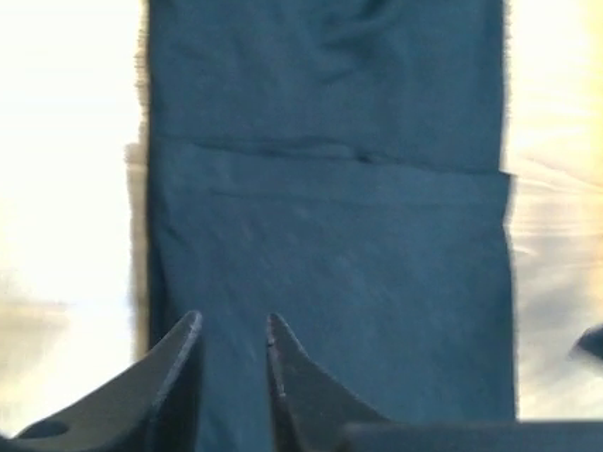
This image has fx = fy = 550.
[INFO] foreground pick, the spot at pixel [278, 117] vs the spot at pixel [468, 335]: The spot at pixel [278, 117]
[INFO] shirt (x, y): [322, 122]
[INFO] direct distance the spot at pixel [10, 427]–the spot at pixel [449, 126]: 27.5 cm
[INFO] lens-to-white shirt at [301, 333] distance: Not in the image
